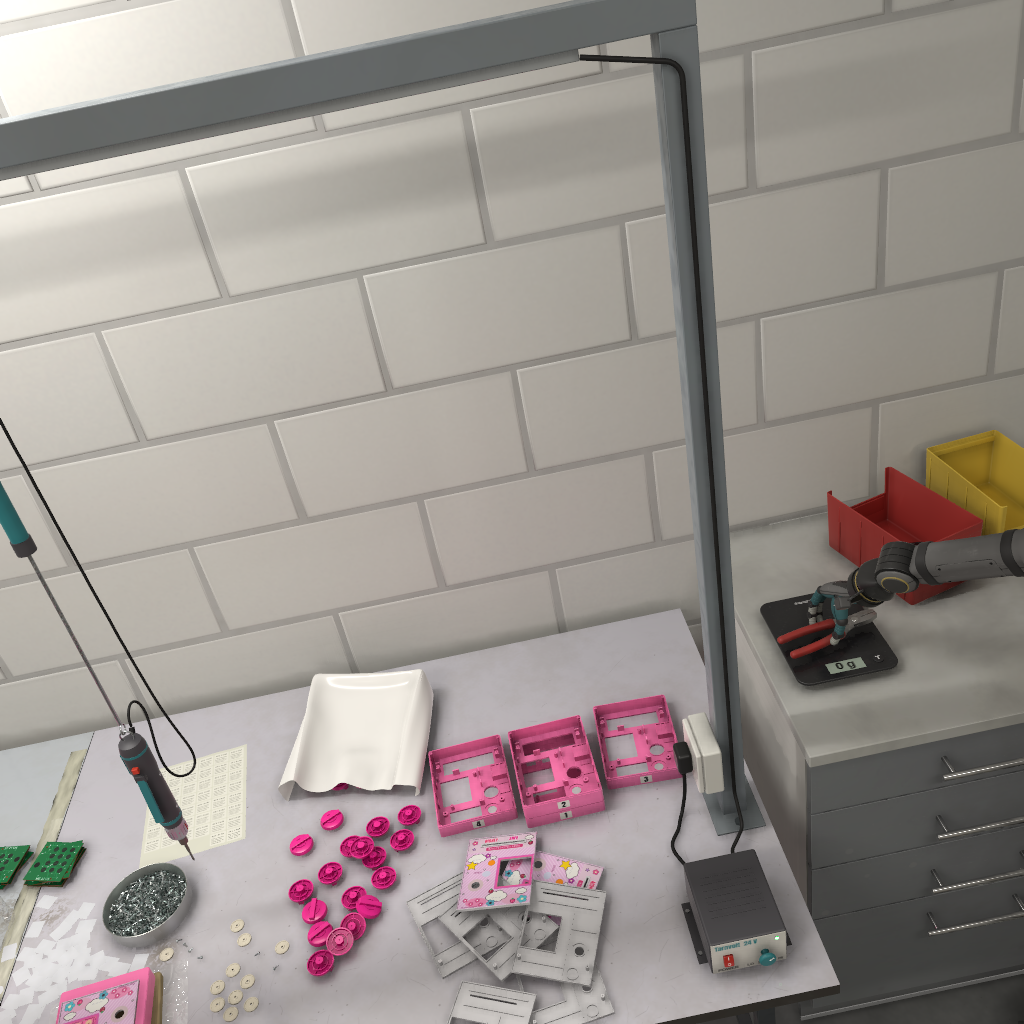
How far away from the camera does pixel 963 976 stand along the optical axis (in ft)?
6.300

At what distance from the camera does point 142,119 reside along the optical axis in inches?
37.90

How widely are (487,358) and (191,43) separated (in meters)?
0.670

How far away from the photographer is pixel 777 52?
1537mm

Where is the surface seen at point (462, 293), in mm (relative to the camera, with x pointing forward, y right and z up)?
(1683, -85, 374)

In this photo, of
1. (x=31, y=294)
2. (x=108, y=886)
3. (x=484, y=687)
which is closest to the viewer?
(x=31, y=294)

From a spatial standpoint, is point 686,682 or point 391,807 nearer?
point 391,807

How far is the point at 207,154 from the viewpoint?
4.991 feet

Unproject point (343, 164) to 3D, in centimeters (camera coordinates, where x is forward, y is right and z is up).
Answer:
(155.1, -26.6, 54.9)

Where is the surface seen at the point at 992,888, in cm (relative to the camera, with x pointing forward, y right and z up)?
(177.7, 87.0, -68.1)

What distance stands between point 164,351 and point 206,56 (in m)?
0.481

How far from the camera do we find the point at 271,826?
1.757 meters

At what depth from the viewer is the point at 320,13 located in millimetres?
1436

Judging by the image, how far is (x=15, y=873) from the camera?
1.756m

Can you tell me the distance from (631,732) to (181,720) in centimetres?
93.8

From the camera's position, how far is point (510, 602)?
2.045 m

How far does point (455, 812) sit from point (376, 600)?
485 mm

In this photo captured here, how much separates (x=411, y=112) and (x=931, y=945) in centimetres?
175.1

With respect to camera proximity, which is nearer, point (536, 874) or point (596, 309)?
point (536, 874)

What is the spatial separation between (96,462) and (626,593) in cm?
106.6

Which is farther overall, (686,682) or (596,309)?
(686,682)

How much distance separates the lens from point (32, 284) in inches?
62.70

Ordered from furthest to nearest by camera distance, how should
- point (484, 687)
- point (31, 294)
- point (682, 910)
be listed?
point (484, 687) > point (31, 294) > point (682, 910)
